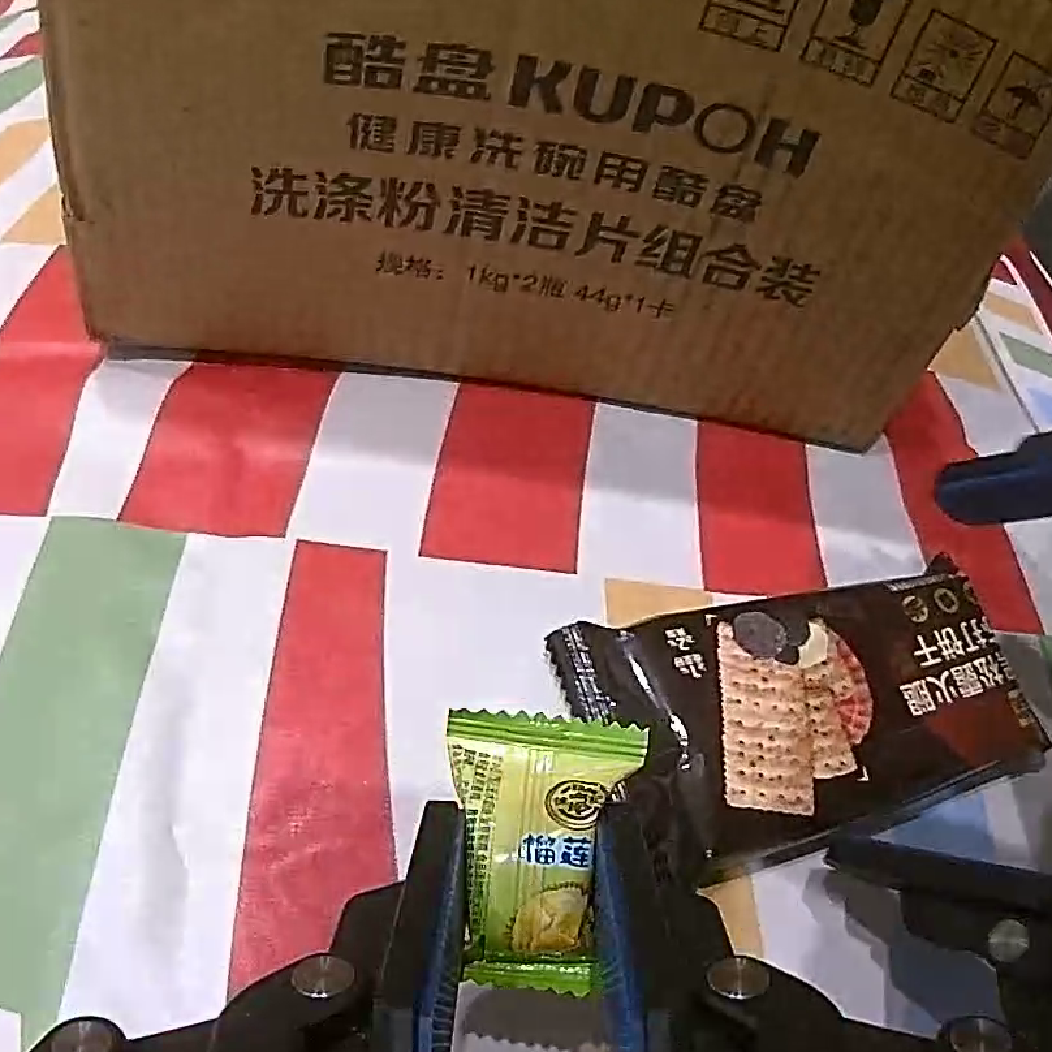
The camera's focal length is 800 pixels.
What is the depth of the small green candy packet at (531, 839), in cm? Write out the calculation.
Real size ≈ 4.2 cm
Edges: (512, 987), (547, 716)
Size in pixels = √((547 - 512)² + (987 - 716)²) = 273 px
Depth = focal length × real size / size in pixels = 800 × 4.2 / 273 = 12.3 cm
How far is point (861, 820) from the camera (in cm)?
15.4
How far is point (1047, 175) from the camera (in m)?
0.136
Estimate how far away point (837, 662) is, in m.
0.171
